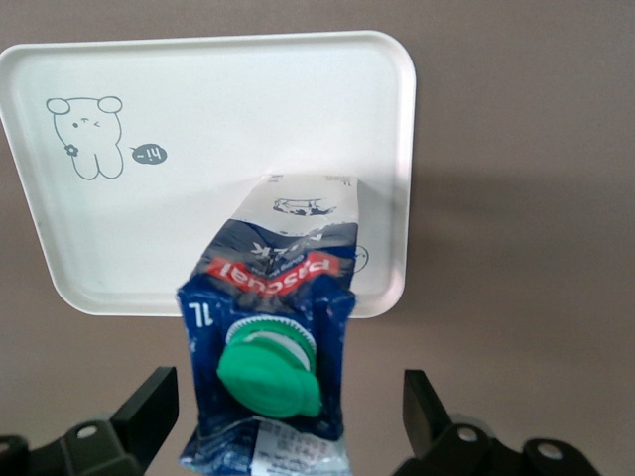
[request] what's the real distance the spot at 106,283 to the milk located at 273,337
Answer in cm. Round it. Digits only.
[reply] 29
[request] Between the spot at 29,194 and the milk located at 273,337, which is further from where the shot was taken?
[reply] spot at 29,194
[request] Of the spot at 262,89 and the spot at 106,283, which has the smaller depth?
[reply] spot at 262,89
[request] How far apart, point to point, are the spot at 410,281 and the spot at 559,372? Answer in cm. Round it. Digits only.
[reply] 17
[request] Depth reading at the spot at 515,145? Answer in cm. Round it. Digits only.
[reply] 28
